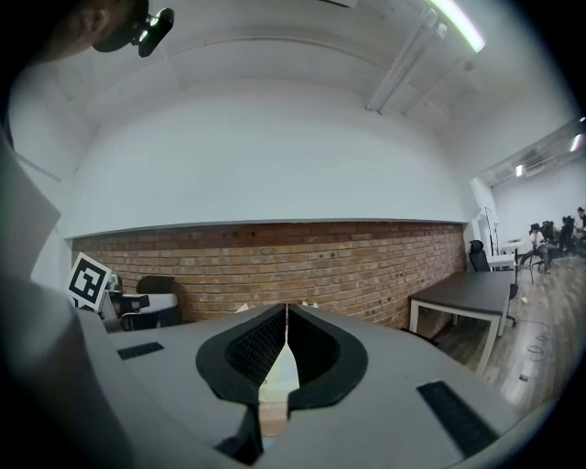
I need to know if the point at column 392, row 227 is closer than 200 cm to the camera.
Yes

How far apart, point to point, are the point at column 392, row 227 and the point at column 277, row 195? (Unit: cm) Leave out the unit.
101.3

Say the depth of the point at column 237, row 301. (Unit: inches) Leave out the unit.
31.5

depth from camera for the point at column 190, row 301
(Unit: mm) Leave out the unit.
751

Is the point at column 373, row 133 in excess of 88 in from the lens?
No

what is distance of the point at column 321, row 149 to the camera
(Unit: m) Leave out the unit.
0.913

